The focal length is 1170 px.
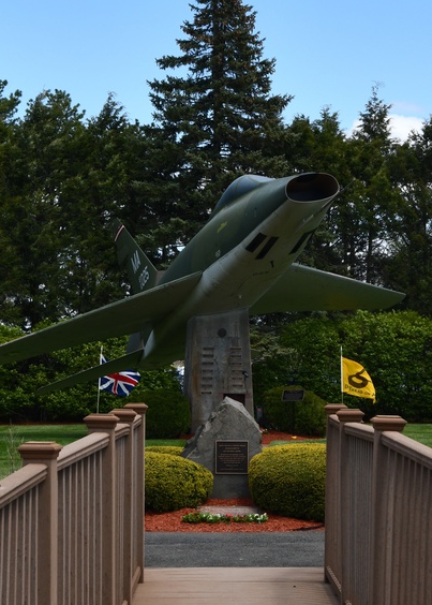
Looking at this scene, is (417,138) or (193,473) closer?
(193,473)

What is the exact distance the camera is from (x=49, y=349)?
2294 centimetres

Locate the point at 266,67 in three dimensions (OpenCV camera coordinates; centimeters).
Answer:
(170, -786, 4008)

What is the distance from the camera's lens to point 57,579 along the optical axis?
18.4ft

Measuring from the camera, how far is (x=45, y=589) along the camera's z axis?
5425 millimetres

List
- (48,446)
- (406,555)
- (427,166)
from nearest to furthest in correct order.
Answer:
(48,446) → (406,555) → (427,166)

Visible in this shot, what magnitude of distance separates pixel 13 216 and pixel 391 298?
2143 cm

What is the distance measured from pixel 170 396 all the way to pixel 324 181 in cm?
1017

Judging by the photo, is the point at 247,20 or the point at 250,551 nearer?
the point at 250,551

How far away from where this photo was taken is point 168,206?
1611 inches

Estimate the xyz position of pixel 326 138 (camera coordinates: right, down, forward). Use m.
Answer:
(4.66, -6.84, 49.93)

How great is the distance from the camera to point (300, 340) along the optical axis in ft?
109

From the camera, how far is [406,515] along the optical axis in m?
6.35

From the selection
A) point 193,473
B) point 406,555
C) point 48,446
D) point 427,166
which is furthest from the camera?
point 427,166

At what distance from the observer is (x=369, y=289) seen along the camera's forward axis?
2437 centimetres

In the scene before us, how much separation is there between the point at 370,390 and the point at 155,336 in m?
4.87

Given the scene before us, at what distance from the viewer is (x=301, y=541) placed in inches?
522

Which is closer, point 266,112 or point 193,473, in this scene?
point 193,473

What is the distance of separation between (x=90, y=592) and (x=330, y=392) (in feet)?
86.2

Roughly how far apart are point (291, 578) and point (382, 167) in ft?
138

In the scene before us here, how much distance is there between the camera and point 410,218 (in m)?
50.2

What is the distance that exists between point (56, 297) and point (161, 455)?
86.0ft

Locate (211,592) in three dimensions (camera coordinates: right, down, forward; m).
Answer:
(-0.04, 2.38, 9.41)
